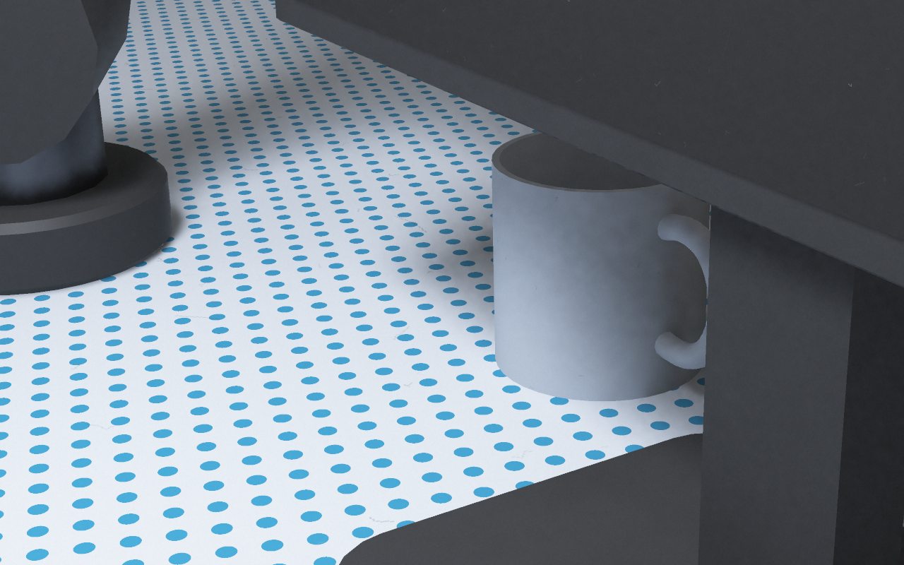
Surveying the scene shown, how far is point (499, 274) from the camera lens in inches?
24.88

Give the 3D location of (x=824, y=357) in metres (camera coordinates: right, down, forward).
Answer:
(0.095, 0.019, 0.407)

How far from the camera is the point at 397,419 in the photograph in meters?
0.611

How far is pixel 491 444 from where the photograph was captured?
59.0cm

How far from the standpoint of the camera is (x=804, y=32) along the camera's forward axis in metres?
0.372

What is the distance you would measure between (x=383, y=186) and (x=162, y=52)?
0.363m

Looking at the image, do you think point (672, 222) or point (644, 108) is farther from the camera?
point (672, 222)

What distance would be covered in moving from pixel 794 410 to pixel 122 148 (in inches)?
19.44

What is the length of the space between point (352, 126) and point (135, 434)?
405 mm

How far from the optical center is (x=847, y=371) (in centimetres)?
40.0

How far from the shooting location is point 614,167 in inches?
26.36

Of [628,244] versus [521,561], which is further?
[628,244]

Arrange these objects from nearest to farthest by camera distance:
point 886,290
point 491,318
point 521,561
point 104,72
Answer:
point 886,290, point 521,561, point 491,318, point 104,72

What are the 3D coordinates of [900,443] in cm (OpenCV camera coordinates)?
(11.8, 4.2, 42.0)

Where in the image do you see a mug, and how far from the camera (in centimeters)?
[595, 275], 60.0 centimeters

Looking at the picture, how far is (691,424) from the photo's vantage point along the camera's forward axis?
60.0cm

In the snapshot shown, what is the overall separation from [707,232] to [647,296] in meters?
0.039

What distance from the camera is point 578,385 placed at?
0.619m
